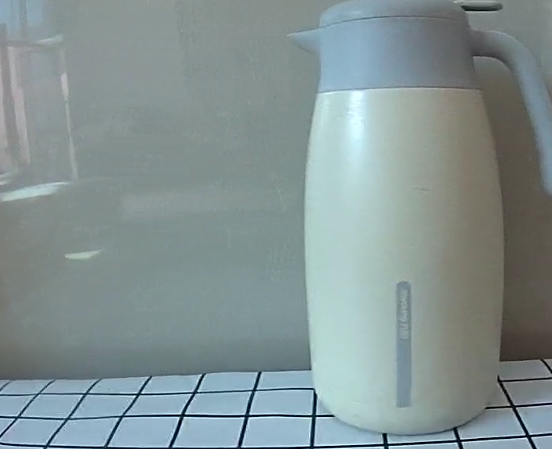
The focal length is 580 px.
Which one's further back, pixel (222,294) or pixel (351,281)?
Pixel (222,294).
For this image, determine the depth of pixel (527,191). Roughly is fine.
0.45 m.
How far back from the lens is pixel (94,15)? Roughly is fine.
0.47 m.
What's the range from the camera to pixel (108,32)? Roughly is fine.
0.47 m.
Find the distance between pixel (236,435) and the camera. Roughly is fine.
0.37 m.
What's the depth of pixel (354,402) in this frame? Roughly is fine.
0.36 m.
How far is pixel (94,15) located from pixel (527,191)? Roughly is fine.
0.39 m.
